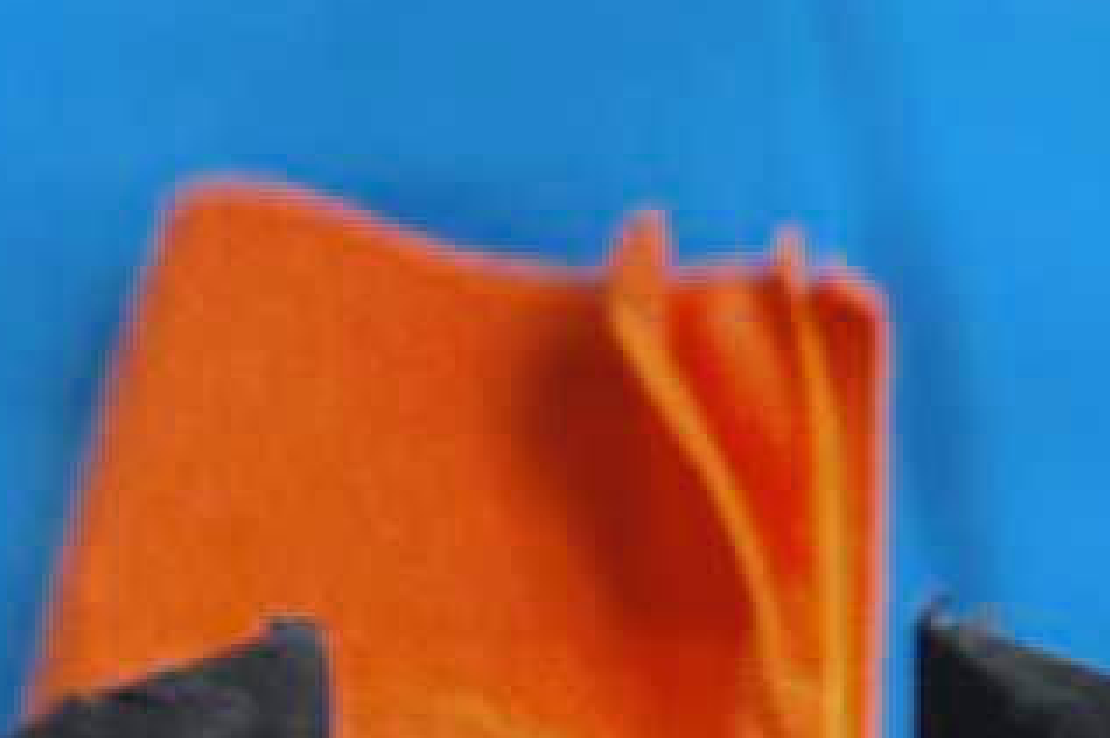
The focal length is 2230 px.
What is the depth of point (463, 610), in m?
0.40
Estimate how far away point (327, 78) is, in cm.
48.9
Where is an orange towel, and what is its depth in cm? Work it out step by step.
Position in the image: (484, 554)
Endpoints: (65, 535), (885, 595)
Apparent size = sqrt((885 - 65)^2 + (595 - 535)^2) = 822 px
Physical size: about 15.0 cm
Distance from the camera = focal length * physical size / apparent size = 2230 * 15.0 / 822 = 40.7 cm
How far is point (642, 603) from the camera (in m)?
0.40
